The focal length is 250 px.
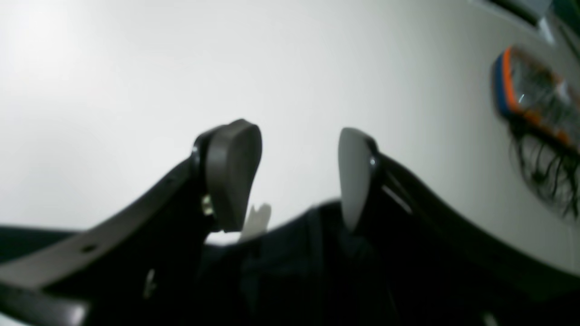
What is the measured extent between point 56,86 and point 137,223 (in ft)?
0.748

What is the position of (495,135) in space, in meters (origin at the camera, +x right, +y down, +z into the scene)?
(0.275, -0.037, 0.330)

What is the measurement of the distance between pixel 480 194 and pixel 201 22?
370 millimetres

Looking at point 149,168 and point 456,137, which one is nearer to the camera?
point 149,168

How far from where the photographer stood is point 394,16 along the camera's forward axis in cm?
34.7

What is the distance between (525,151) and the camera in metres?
0.336

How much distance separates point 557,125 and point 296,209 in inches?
15.16

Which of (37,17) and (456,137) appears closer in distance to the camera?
(37,17)

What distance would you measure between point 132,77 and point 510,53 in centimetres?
48.1

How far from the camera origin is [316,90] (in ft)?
0.899

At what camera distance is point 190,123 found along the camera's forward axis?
0.739ft

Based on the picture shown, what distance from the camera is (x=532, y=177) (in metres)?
0.325

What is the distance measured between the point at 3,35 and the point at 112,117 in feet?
0.382

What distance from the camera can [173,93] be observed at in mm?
229

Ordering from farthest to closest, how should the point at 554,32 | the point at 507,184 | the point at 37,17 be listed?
1. the point at 554,32
2. the point at 507,184
3. the point at 37,17

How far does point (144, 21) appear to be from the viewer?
9.57 inches

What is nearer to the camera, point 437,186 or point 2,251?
point 2,251

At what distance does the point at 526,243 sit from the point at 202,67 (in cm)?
41.6

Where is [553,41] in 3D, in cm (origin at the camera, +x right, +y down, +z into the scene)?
(48.7, -22.5, 44.8)

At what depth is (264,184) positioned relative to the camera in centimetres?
22.7

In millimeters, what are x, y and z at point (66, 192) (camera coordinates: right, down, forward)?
(-168, 22, 184)

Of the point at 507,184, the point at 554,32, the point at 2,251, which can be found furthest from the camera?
the point at 554,32

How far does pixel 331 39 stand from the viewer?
0.991 ft
